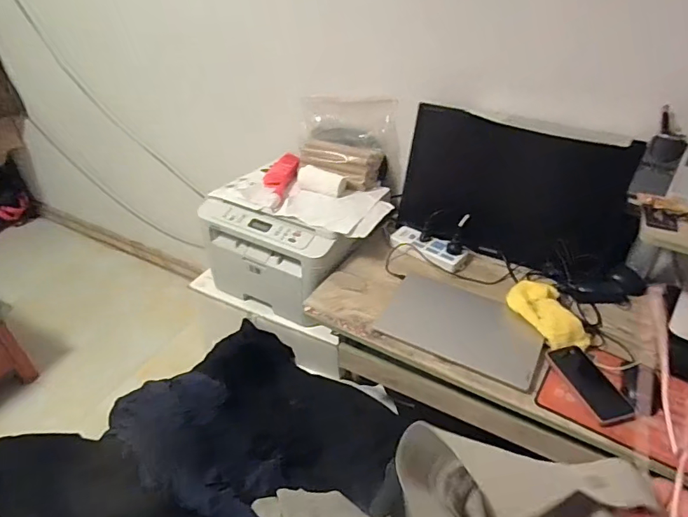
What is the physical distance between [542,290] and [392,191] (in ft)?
1.615

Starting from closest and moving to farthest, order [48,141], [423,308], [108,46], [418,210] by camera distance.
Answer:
[423,308] < [418,210] < [108,46] < [48,141]

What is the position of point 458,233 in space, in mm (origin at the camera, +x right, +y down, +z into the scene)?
(274, -60, 1124)

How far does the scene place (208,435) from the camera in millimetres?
870

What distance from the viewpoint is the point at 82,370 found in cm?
168.4

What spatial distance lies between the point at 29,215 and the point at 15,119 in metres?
0.514

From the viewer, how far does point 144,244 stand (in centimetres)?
199.0

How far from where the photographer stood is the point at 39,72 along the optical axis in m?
1.626

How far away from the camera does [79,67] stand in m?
1.566

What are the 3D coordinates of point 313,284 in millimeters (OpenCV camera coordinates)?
(-69, 59, 1076)

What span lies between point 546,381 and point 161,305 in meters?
1.451

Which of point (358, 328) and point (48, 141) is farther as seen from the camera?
point (48, 141)

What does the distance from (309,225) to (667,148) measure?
744 mm

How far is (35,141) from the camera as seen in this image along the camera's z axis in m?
1.881

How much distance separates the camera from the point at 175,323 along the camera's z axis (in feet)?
5.826

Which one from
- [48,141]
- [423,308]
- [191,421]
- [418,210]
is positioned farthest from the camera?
[48,141]

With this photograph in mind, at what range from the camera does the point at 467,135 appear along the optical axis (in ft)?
3.489

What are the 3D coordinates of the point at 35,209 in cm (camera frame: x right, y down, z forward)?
(-144.5, -23.1, 219.5)

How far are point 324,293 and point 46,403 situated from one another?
120.2 centimetres

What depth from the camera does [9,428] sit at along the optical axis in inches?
61.14

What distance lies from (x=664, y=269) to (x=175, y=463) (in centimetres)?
107.2

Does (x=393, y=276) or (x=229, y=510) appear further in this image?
(x=393, y=276)

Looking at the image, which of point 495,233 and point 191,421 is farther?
point 495,233
